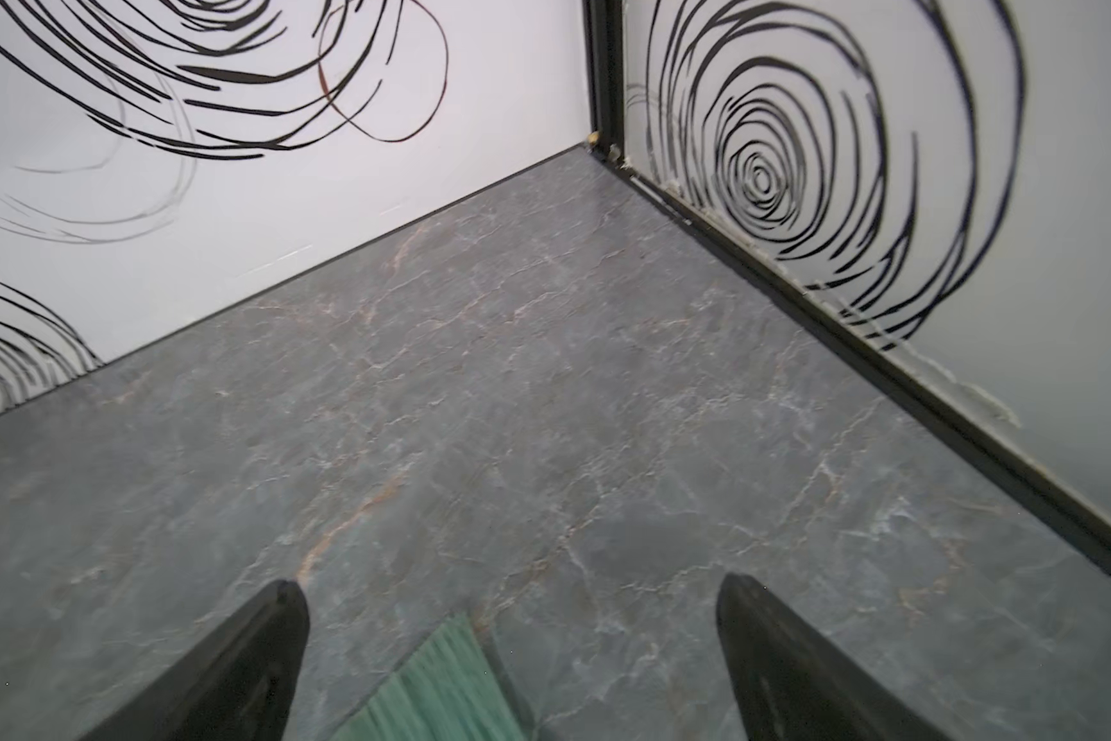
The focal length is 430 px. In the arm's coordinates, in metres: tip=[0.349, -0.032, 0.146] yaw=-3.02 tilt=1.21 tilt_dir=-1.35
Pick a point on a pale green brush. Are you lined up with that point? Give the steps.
Pale green brush: pixel (439, 699)
Going straight down, the gripper lands at: (581, 685)
Offset right in the image ≈ -0.067 m
Offset up in the image ≈ -0.003 m
Image right, in the arm's axes = (cos(yaw), sin(yaw)) = (cos(-3.02), sin(-3.02)) = (-0.993, -0.121)
Image up, in the arm's axes = (-sin(yaw), cos(yaw)) = (0.121, -0.993)
Move = offset right × image right + offset up × image up = -0.067 × (-0.993, -0.121) + (-0.003) × (0.121, -0.993) = (0.066, 0.011) m
Target = tip + move = (0.349, -0.032) + (0.066, 0.011) = (0.415, -0.021) m
Length of the move = √(0.066² + 0.011²) = 0.067 m
Lined up (within 0.02 m)? 0.067 ≥ 0.02, so no
